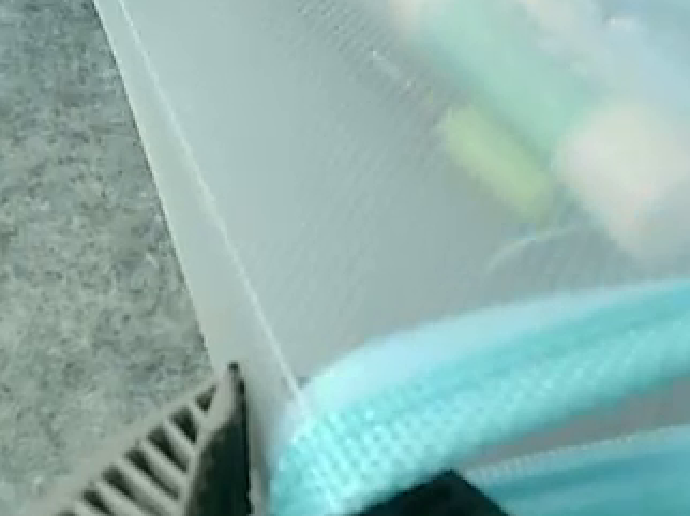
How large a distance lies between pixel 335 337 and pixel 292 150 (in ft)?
0.147

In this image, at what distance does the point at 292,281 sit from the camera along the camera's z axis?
0.167 metres

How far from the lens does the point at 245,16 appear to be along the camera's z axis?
0.211m

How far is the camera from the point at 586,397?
0.344 ft

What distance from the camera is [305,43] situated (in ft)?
0.677

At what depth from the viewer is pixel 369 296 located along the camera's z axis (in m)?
0.166

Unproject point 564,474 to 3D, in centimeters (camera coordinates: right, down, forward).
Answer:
(3.0, 2.9, 13.0)

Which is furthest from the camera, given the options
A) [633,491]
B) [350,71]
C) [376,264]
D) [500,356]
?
[350,71]

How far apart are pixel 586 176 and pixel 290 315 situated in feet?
0.218

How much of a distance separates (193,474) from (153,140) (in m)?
0.108

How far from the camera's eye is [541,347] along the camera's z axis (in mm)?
106

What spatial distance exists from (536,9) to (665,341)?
4.90 inches

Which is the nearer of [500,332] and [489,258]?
[500,332]

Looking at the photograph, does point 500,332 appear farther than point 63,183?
No

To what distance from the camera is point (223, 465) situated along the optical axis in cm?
11.1

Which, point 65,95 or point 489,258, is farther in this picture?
point 65,95

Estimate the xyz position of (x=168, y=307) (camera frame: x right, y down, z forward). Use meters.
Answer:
(-0.036, 0.010, 0.200)

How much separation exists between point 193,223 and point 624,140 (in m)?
0.086

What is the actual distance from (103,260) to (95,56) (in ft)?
0.176

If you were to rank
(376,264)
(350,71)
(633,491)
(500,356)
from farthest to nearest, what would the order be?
(350,71) > (376,264) > (633,491) > (500,356)

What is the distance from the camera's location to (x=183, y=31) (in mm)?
207

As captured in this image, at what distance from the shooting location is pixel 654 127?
19.3cm

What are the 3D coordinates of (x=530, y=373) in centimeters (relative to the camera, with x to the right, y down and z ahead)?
(2.0, 1.3, 10.4)
